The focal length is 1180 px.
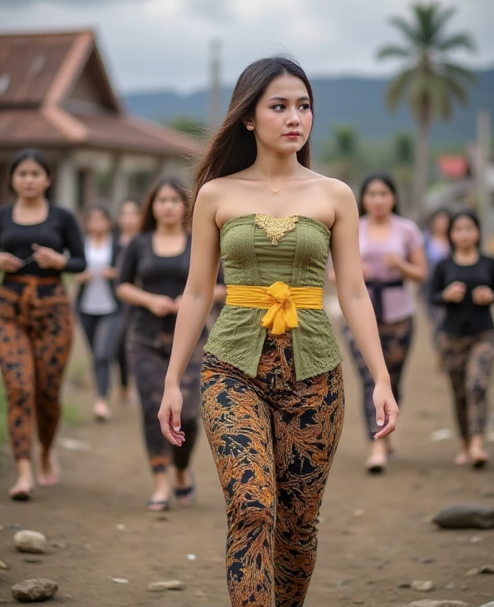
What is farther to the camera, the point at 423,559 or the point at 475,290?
the point at 475,290

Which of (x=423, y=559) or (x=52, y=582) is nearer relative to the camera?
(x=52, y=582)

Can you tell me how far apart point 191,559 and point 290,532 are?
2594mm

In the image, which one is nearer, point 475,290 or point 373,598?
point 373,598

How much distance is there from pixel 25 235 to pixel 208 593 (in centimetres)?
310

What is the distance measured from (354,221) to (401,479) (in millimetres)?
5273

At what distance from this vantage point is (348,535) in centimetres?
775

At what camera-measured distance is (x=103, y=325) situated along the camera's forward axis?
12292mm

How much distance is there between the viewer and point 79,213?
35191 mm

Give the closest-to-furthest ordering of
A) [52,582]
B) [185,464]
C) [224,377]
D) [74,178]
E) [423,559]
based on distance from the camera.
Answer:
[224,377], [52,582], [423,559], [185,464], [74,178]

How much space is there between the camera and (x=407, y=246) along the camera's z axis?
9.81 meters

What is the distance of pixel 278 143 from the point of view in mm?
4461

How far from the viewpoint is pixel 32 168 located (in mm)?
8165

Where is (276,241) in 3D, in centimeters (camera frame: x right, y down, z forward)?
(11, -23, 437)

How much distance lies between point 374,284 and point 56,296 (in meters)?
2.82

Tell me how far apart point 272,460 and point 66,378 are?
1143cm

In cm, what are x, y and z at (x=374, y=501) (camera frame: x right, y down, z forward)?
(95, 147, 873)

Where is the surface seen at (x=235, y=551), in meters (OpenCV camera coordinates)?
(-0.04, 0.85, 4.02)

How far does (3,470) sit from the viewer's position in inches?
362

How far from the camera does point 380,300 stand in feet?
31.9

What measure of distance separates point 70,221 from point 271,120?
4199 mm

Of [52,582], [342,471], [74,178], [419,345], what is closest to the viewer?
[52,582]

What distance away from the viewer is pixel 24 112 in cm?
3326
